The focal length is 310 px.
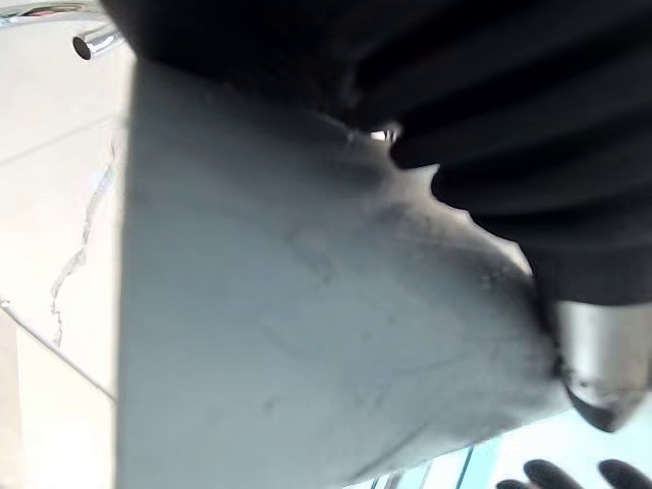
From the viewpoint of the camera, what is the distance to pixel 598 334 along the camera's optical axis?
0.068 metres

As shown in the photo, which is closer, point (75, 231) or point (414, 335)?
point (414, 335)

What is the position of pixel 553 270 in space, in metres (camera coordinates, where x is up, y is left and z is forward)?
(-0.003, -0.046, 0.065)

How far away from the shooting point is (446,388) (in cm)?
6.5

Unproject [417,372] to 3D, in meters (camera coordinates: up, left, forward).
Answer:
(-0.024, -0.016, 0.062)

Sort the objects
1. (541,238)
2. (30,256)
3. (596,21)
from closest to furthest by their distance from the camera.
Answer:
1. (596,21)
2. (541,238)
3. (30,256)

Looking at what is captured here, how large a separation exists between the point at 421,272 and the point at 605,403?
59mm

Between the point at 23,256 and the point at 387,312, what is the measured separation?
1.862 feet

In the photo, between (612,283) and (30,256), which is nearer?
(612,283)

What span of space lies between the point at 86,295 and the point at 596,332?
599 millimetres

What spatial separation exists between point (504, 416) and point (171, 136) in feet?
0.298

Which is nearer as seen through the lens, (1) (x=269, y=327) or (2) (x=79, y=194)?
(1) (x=269, y=327)

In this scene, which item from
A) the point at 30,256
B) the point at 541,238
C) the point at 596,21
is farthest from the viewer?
the point at 30,256

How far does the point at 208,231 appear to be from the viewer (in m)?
0.048

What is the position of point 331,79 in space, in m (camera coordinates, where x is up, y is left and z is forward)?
(0.030, 0.001, 0.053)

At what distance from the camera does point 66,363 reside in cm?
45.9

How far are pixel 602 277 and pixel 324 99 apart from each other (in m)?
0.064

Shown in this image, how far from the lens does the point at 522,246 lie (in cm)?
6.3

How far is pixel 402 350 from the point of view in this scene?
2.42 inches

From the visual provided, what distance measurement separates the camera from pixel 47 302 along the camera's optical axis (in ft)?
1.443

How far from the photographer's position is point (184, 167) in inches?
1.90

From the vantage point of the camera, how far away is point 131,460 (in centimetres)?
4.1

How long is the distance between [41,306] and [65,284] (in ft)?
0.130
